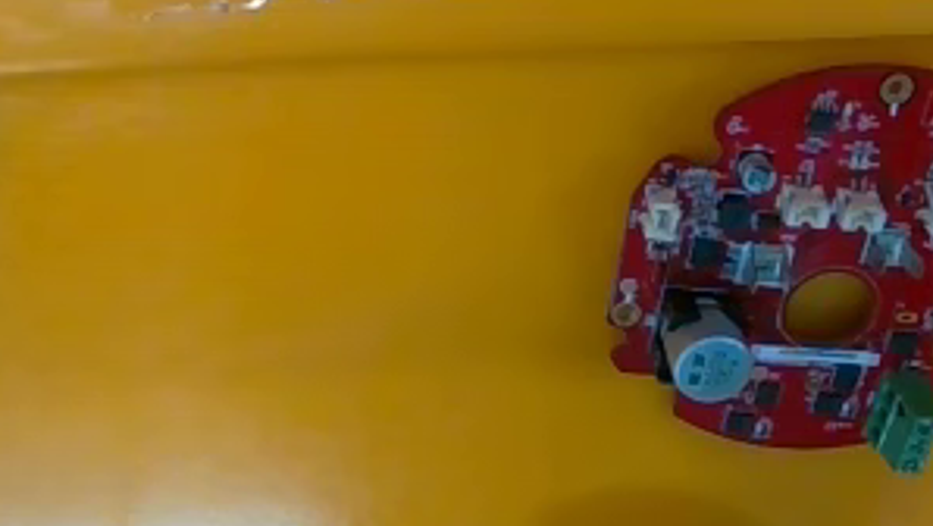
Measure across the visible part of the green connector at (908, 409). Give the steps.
Real span ≈ 2.0 cm
Edges: (889, 462), (922, 374)
Span in pixels = √((922 - 889)² + (462 - 374)²) = 94 px
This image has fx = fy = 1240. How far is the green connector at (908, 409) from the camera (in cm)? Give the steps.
Distance = focal length × real span / span in pixels = 1240 × 2.0 / 94 = 26.4 cm
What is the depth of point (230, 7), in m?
0.17
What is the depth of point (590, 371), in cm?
26.5
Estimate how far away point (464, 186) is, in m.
0.25
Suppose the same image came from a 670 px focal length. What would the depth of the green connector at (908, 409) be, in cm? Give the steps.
Distance = focal length × real span / span in pixels = 670 × 2.0 / 94 = 14.3 cm
